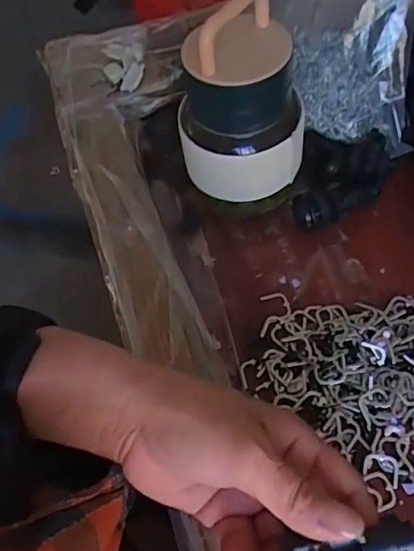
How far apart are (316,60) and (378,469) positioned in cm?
27.4

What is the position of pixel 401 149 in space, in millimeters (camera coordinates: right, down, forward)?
(132, -85, 347)

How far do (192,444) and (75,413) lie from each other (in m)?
0.059

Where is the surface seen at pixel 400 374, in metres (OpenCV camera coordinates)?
(0.110, 0.056, 0.292)

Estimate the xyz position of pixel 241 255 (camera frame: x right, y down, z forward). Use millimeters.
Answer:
(23, -14, 348)

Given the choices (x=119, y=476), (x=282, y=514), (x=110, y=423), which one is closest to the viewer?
(x=282, y=514)

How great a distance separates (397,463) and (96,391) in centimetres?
16.8

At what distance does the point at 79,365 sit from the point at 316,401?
0.137m

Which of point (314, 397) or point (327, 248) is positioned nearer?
point (314, 397)

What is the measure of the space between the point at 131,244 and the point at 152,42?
0.191m

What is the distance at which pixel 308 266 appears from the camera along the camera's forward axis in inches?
13.36

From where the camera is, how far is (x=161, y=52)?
408mm

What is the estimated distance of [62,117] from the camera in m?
0.417

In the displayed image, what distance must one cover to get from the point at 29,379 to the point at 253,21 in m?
0.223

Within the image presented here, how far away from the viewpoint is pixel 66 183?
4.248 feet

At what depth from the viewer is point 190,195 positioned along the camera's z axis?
37.0 cm

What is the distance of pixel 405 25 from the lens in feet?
1.004

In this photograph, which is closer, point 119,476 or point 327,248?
point 119,476

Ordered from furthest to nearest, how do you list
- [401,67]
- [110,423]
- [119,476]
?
[401,67]
[119,476]
[110,423]

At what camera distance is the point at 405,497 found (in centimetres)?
27.0

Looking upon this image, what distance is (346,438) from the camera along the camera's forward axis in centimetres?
28.3

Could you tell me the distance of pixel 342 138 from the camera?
1.156ft
